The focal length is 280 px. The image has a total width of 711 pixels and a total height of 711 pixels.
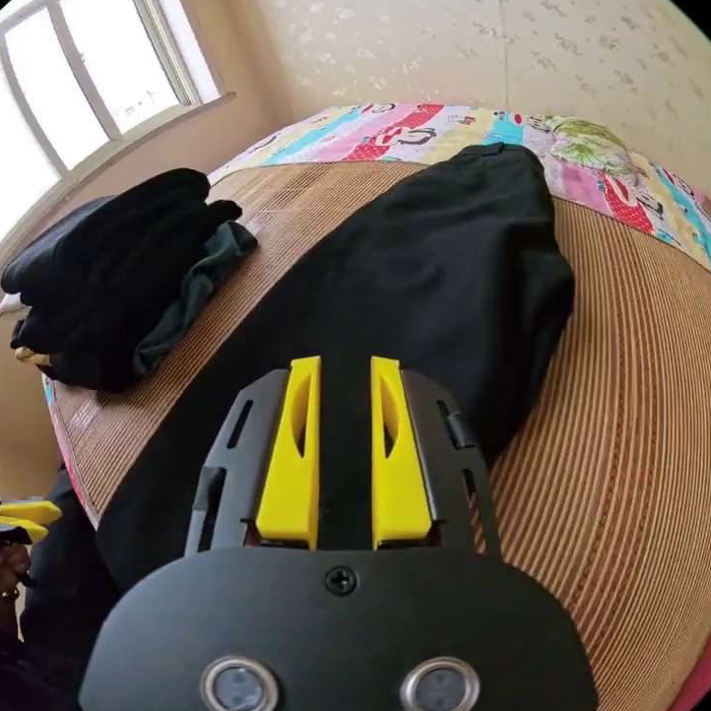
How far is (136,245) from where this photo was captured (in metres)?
0.306

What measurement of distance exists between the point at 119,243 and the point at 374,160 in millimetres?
575

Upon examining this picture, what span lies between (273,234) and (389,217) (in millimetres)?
220

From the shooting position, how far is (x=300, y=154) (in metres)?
0.732

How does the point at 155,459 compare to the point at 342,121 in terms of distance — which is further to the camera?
the point at 342,121

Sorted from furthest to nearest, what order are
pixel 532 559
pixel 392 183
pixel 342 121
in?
pixel 342 121 > pixel 392 183 > pixel 532 559

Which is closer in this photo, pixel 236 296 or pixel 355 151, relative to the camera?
pixel 236 296

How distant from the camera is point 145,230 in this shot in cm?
31.8

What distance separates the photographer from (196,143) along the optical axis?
3.497ft

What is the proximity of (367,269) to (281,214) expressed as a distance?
0.991ft

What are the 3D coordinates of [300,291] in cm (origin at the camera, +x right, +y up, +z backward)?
(-6.7, 7.8, -33.1)

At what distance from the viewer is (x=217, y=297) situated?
400mm

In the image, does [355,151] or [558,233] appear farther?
[355,151]

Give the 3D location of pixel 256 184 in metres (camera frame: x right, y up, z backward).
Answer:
(-0.264, 0.470, -0.648)

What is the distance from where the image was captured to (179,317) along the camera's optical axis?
1.211ft

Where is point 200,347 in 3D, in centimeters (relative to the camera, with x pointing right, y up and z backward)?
(-21.6, 1.3, -35.0)

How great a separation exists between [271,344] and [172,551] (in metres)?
0.244

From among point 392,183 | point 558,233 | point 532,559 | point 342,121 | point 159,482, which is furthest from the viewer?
point 342,121

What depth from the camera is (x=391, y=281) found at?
311 mm

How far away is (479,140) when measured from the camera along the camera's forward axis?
0.602 meters

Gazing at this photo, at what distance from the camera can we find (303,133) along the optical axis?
35.37 inches

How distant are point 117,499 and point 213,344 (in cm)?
24.0

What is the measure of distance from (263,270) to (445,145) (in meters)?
0.597
